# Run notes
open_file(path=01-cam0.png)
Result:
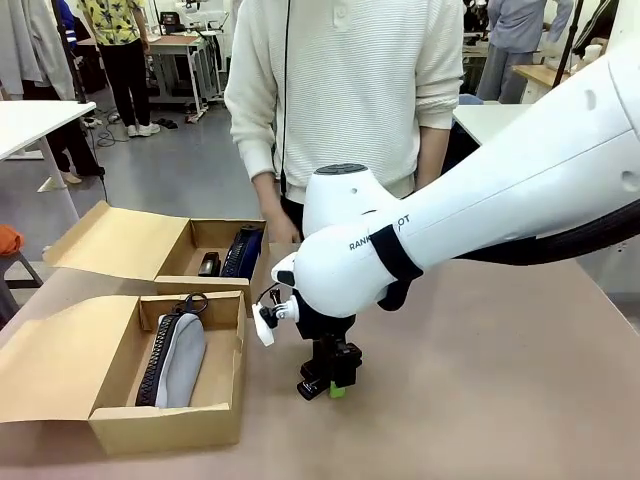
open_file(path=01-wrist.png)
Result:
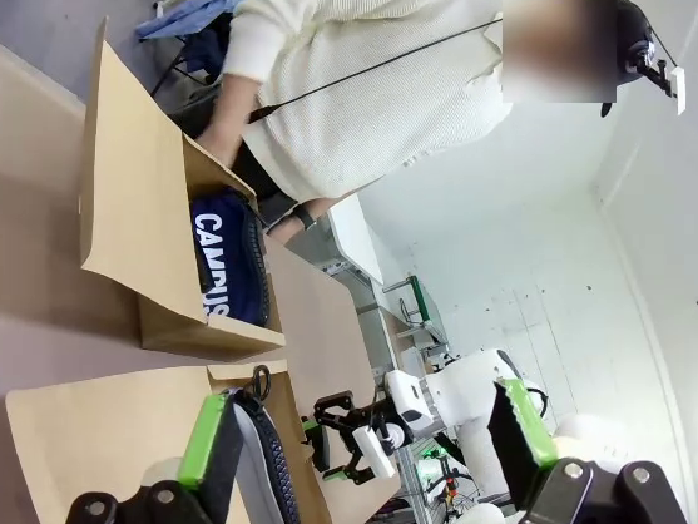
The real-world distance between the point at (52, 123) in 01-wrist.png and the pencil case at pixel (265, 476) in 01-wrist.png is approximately 0.44 m.
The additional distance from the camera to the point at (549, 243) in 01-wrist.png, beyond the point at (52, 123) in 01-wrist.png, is 3.12 m.
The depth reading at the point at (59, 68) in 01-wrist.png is 1.42 m.
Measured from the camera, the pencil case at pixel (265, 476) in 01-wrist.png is 0.42 m away.
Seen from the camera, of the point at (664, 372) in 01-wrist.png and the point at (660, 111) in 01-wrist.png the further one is the point at (664, 372) in 01-wrist.png.
